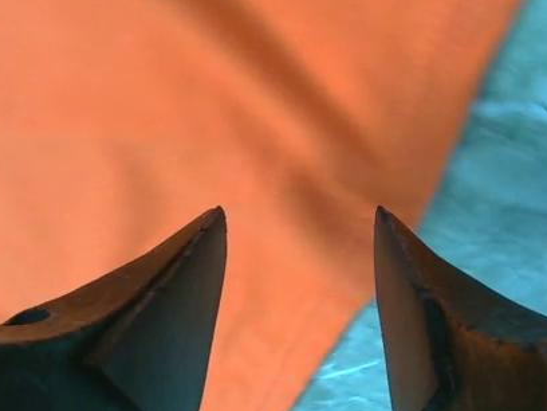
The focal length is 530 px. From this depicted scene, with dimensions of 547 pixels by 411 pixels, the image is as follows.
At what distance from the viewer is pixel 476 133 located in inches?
5.81

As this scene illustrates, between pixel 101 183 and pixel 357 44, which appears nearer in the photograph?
pixel 357 44

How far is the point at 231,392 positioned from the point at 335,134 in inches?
6.46

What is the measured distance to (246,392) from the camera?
0.885 feet

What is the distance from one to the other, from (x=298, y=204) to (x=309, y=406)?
0.389 feet

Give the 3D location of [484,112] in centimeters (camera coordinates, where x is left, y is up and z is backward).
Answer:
(-6.0, 2.6, -14.3)

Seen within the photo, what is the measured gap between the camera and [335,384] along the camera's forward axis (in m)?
0.241

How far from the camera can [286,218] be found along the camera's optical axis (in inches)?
7.57

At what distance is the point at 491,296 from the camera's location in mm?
86

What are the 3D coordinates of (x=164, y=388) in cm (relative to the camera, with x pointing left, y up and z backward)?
(1.9, -3.2, -9.7)

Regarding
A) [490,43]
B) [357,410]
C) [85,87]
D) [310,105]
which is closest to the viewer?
[490,43]

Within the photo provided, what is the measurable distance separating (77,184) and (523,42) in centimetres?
17.5

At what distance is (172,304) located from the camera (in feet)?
0.330

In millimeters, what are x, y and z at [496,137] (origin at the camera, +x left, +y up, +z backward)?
(-64, 19, -146)

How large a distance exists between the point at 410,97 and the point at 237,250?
96mm

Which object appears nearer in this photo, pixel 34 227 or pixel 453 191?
pixel 453 191

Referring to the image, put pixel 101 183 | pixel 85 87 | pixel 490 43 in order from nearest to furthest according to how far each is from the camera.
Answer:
pixel 490 43 → pixel 85 87 → pixel 101 183

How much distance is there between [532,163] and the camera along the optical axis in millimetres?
147

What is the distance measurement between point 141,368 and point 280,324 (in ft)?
0.485

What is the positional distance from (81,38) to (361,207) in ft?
0.361

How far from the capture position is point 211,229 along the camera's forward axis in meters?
0.131

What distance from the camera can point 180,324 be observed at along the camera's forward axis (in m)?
0.106

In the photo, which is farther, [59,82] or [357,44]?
[59,82]
